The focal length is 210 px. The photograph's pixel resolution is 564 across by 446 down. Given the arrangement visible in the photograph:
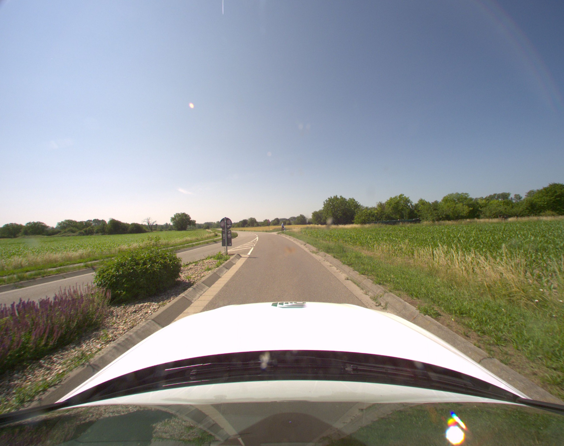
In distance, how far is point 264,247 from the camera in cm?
1368

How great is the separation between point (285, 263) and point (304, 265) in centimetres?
84

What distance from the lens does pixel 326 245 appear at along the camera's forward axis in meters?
11.5

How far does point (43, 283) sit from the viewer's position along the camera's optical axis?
22.3 ft

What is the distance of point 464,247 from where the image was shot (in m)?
10.1

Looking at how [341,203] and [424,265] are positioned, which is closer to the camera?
[424,265]

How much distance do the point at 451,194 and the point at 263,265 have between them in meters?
74.3

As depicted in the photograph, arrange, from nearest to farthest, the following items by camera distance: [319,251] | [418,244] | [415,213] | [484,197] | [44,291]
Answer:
[44,291], [319,251], [418,244], [415,213], [484,197]

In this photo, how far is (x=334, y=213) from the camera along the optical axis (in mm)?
69206

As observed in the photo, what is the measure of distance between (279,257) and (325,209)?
210ft

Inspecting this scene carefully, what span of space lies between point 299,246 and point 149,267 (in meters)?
10.5

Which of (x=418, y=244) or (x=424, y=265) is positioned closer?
(x=424, y=265)

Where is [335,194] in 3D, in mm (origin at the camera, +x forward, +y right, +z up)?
(72063, 17038, 9134)

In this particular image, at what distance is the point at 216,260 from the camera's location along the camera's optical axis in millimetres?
8387

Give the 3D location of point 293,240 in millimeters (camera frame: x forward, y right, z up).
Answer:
(19557, 697, -1668)

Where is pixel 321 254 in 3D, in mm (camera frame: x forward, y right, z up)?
(9857, 1637, -1486)

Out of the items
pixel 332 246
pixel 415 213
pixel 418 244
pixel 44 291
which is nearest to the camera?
pixel 44 291

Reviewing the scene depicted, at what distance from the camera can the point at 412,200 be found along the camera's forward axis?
65749mm

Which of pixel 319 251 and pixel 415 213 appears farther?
pixel 415 213

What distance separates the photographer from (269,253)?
35.1 feet

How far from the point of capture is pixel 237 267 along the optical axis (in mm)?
7481

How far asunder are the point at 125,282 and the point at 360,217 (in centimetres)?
5055

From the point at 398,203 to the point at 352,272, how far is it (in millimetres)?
70897
